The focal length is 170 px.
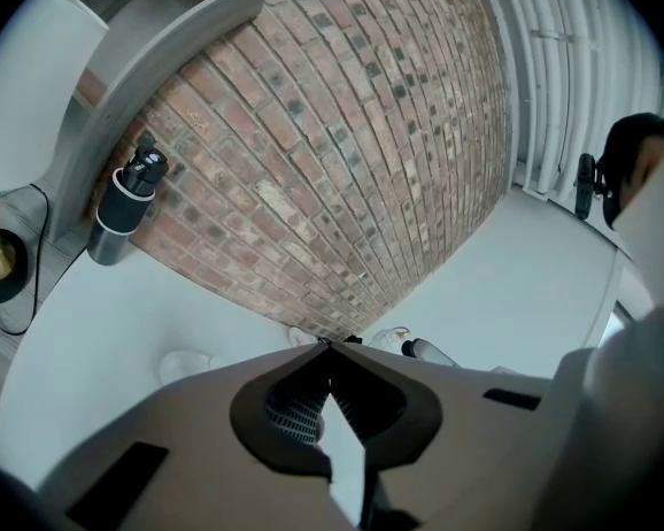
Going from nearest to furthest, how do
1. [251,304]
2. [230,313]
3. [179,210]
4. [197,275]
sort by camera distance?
[179,210]
[197,275]
[230,313]
[251,304]

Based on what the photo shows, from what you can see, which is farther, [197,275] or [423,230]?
[423,230]

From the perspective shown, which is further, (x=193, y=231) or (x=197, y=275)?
(x=197, y=275)

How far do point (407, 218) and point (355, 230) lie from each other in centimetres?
25.0

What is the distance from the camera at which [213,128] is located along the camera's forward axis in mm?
254

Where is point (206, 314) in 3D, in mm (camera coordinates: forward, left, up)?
(408, 345, -138)

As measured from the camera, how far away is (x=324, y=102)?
311 mm

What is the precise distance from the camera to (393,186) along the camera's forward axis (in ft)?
1.77

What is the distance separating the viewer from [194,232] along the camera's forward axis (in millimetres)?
362

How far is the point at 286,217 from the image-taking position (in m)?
0.45

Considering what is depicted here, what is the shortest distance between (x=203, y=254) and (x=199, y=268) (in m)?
0.05

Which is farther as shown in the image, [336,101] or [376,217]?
[376,217]

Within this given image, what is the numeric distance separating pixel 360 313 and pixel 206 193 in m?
0.90

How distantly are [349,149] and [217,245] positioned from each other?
0.44 metres

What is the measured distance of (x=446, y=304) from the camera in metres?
0.99

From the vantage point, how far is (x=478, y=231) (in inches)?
41.97

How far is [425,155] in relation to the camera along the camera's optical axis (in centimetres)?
51.5

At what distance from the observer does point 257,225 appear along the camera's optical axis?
43.1cm

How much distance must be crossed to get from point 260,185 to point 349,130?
0.27 m

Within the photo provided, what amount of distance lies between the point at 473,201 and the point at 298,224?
105.2cm

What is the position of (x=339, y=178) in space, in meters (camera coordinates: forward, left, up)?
(0.448, -0.022, 0.240)

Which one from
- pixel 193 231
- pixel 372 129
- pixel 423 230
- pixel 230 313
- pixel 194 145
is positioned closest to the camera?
pixel 194 145

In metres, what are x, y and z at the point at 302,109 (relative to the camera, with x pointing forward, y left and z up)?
(0.305, 0.064, 0.350)
